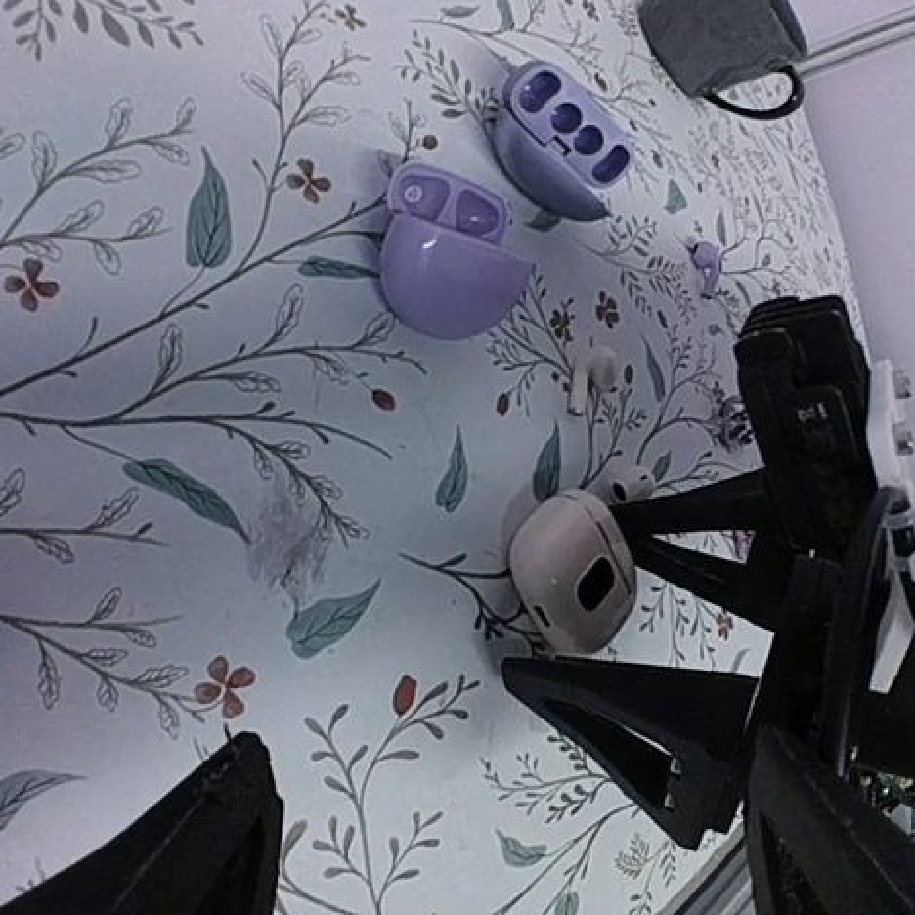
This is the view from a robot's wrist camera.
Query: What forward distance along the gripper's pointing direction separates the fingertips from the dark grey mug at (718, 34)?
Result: 0.363 metres.
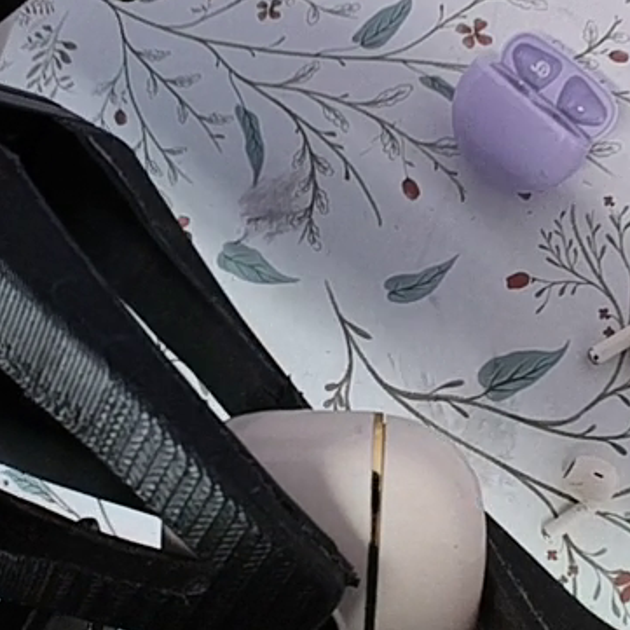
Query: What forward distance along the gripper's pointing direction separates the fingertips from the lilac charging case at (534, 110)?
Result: 0.107 metres.
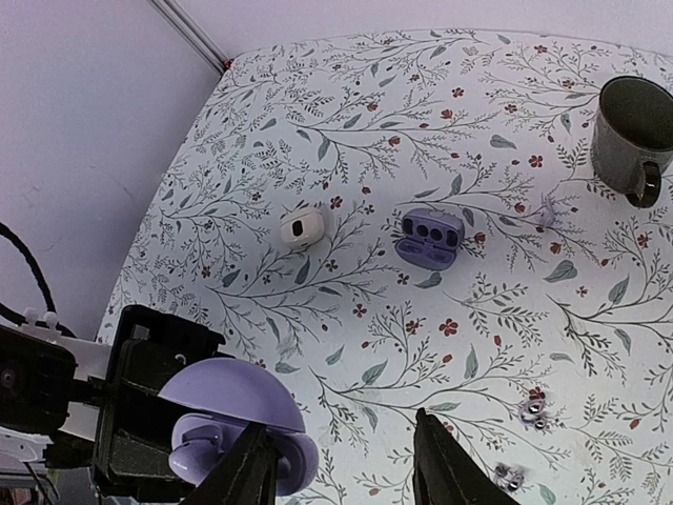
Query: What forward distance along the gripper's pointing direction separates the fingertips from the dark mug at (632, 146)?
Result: 0.169 metres.
